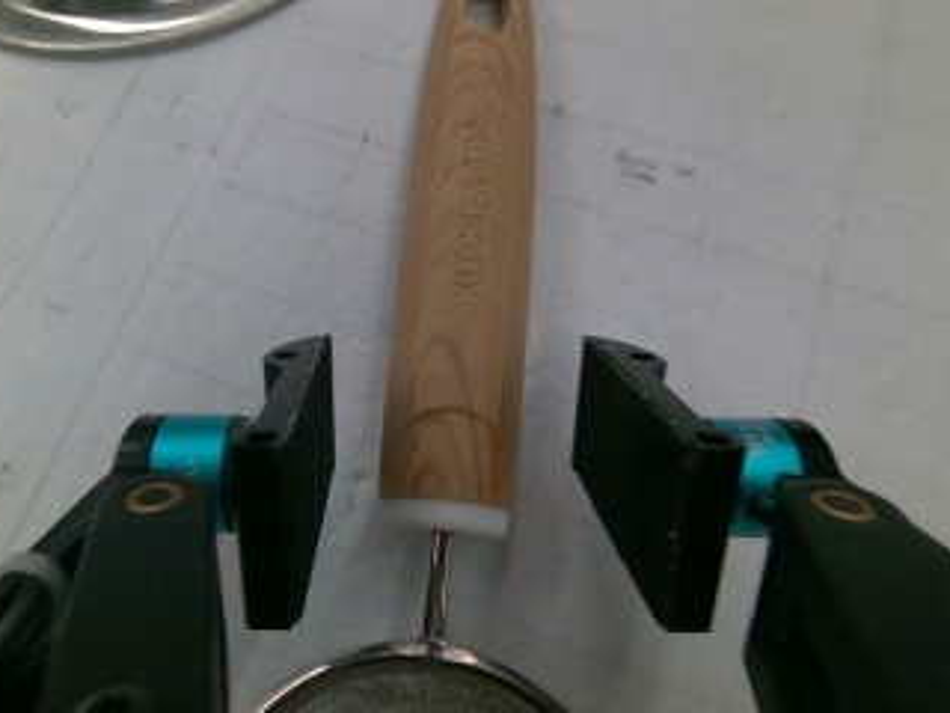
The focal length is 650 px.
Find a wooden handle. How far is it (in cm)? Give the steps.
Location: (458, 349)
Edges: (402, 252), (529, 264)
Span in the image = √((529 − 402)² + (264 − 252)²) = 128 px
Actual span ≈ 2.2 cm
Depth = focal length × actual span ÷ span in the image = 650 × 2.2 ÷ 128 = 11.2 cm
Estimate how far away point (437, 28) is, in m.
0.133
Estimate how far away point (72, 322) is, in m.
0.130
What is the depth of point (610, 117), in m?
0.136
